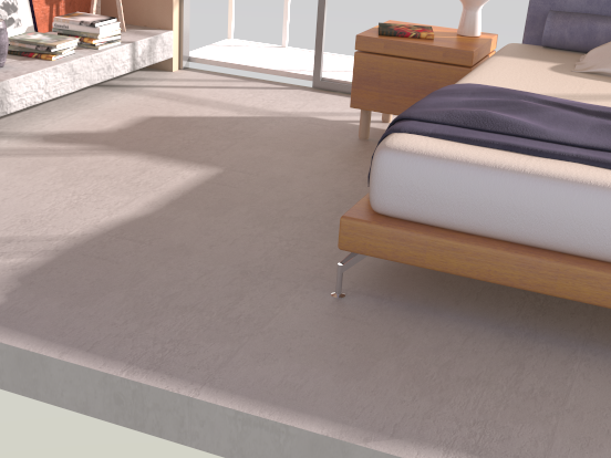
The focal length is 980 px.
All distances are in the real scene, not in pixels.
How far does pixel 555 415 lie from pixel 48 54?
3.74 meters

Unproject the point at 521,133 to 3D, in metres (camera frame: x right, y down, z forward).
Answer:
(0.76, -0.34, 3.49)

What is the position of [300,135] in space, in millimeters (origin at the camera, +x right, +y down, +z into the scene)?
(-28, -509, 5402)

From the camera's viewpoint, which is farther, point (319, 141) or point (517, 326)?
point (319, 141)

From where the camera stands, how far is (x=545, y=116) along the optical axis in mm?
3703

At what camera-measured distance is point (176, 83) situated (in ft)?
20.7

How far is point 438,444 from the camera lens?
8.82 feet

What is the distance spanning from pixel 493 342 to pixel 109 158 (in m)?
2.33

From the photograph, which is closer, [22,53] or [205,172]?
[205,172]

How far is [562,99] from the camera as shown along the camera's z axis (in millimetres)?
4044

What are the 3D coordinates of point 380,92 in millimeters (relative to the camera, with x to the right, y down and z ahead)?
(393, -717, 5221)

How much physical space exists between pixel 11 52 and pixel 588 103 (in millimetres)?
3209

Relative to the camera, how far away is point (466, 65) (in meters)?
5.00

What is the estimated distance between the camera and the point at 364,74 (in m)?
5.22

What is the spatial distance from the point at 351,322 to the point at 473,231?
1.68 feet

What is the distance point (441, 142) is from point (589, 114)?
0.70m

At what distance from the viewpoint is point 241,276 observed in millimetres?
3642

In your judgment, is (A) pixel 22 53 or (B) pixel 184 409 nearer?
(B) pixel 184 409

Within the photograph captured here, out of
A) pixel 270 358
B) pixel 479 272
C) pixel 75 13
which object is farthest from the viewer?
pixel 75 13

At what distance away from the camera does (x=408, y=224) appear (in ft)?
11.1

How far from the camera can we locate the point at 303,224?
418 centimetres

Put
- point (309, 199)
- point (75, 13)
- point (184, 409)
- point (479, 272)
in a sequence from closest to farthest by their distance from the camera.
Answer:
point (184, 409) → point (479, 272) → point (309, 199) → point (75, 13)

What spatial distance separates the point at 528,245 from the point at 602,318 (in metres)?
0.49
